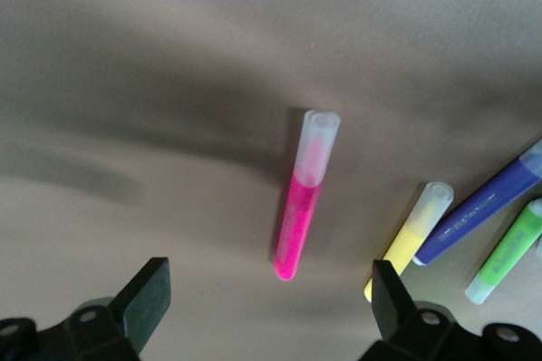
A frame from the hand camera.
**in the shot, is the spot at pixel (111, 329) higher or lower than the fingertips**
lower

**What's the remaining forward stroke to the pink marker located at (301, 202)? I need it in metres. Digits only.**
0.013

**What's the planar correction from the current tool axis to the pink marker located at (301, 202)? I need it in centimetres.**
1.5 to the right, 3.5 up

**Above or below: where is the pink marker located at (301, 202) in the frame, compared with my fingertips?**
above

